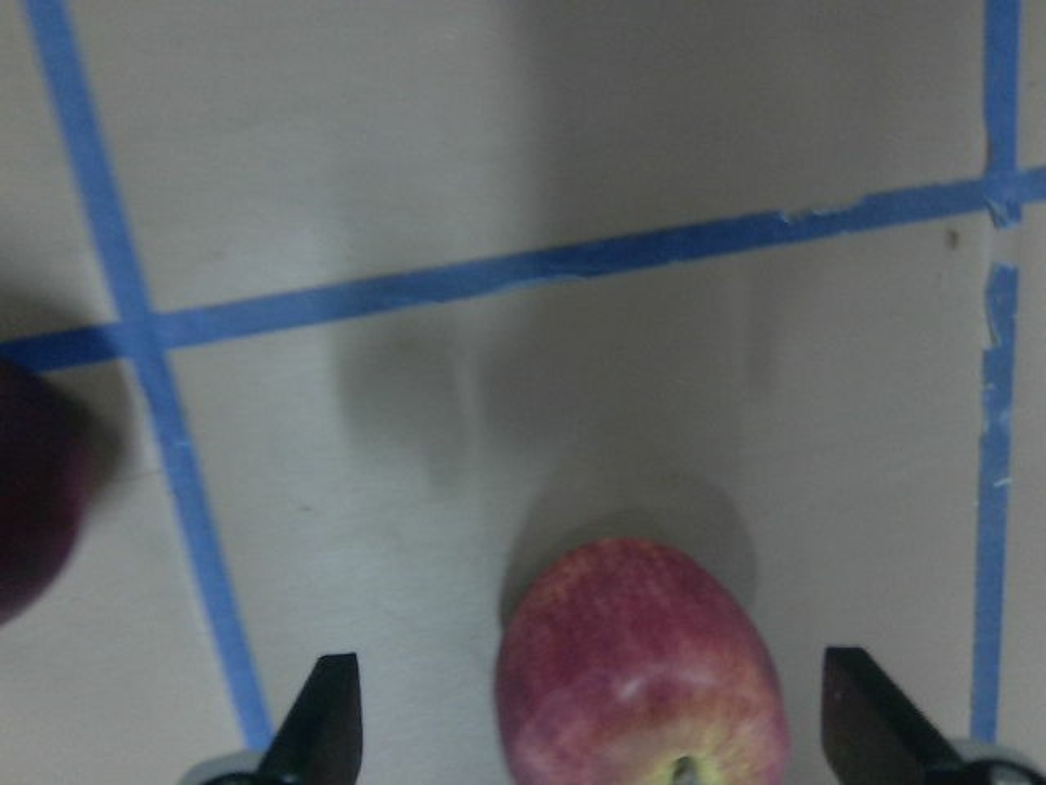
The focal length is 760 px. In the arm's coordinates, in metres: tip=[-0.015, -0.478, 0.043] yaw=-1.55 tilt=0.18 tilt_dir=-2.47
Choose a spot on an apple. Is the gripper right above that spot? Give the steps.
Apple: at (638, 679)
Spot straight below the gripper: (563, 591)
Error right in the image ≈ 0.013 m
Error up in the image ≈ -0.010 m
Image right, in the arm's axes = (cos(yaw), sin(yaw)) = (cos(-1.55), sin(-1.55)) = (0.021, -1.000)
Image up, in the arm's axes = (-sin(yaw), cos(yaw)) = (1.000, 0.021)
Move = error right × image right + error up × image up = 0.013 × (0.021, -1.000) + (-0.010) × (1.000, 0.021) = (-0.010, -0.013) m
Goal = tip + move = (-0.015, -0.478) + (-0.010, -0.013) = (-0.025, -0.491) m
Distance to move = √((-0.010)² + (-0.013)²) = 0.016 m
Lined up (within 0.02 m)? 0.016 < 0.02, so yes
